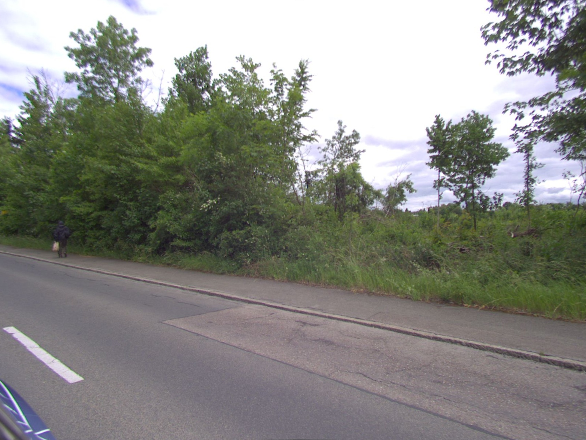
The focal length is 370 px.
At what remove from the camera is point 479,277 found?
6977mm

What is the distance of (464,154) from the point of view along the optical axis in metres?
25.2

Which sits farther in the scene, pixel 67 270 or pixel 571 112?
pixel 67 270

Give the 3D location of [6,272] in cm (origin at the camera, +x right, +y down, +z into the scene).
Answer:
(-1001, 178, 1303)

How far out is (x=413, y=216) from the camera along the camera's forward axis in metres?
35.2

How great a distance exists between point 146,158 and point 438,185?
764 inches

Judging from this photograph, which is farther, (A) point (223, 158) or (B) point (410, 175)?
(B) point (410, 175)

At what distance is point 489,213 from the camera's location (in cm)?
2461

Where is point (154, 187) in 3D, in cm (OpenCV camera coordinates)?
(-589, -134, 1568)

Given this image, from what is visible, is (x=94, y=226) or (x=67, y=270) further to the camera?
(x=94, y=226)

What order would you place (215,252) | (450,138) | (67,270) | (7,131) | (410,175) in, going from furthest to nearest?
(7,131) > (410,175) > (450,138) > (67,270) > (215,252)

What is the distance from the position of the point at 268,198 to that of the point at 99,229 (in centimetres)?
1089

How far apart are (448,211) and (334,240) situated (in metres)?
16.5

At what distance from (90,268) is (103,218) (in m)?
4.10

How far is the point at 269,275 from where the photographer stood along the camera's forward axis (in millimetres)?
9927

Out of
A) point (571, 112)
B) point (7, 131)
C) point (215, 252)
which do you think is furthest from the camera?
point (7, 131)

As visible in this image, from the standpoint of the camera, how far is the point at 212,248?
12.9 meters

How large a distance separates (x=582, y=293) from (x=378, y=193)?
1627cm

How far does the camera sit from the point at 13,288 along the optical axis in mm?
9538

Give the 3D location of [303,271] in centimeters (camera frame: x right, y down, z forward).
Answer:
(28, 125, 909)

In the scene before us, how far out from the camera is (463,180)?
2373 cm

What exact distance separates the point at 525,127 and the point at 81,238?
19491mm

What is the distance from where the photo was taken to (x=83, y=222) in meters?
18.8
